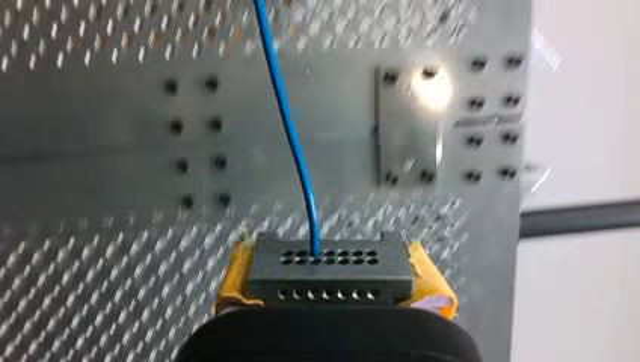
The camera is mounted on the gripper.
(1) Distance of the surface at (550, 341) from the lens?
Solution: Around 47 centimetres.
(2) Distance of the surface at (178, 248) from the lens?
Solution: Around 39 centimetres.
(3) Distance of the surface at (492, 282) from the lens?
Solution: Around 42 centimetres.
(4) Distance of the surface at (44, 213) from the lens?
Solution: Around 37 centimetres.
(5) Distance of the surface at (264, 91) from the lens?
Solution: Around 36 centimetres.
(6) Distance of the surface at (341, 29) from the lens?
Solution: Around 35 centimetres.
